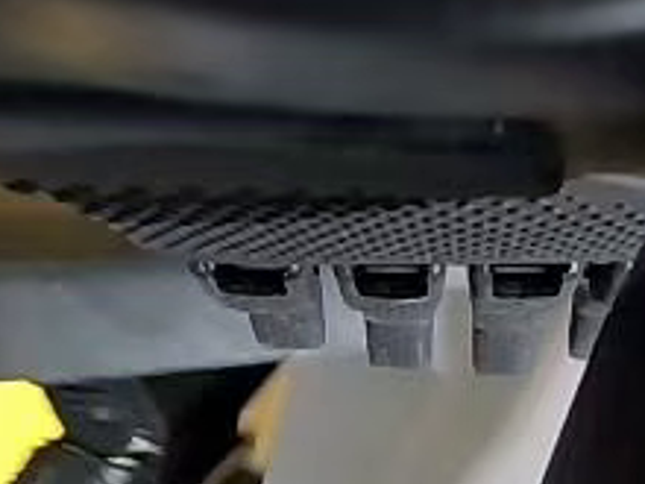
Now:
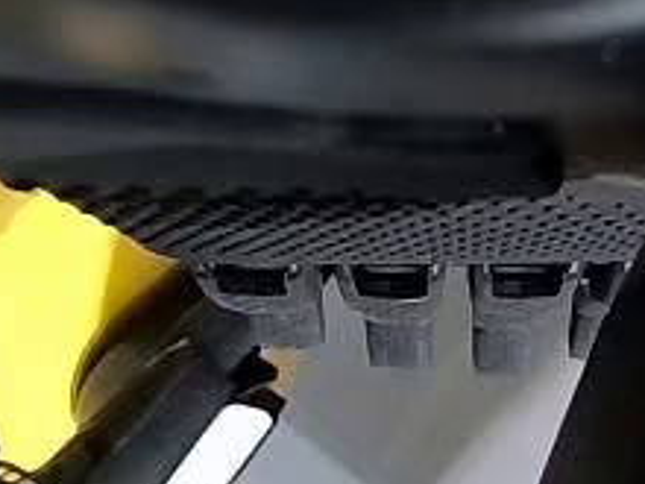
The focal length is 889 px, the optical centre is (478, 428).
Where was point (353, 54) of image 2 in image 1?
on the gripper
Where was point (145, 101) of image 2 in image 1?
on the gripper
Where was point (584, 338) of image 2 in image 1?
on the gripper
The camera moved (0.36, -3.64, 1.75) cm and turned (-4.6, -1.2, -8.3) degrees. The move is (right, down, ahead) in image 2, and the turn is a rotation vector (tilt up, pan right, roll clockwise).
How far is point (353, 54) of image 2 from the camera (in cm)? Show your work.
Same point in image 1: it moves with the camera, so can't triangulate
Estimated depth ≈ 5.5 cm
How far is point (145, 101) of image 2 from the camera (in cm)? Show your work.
Same point in image 1: it moves with the camera, so can't triangulate
Estimated depth ≈ 6.1 cm
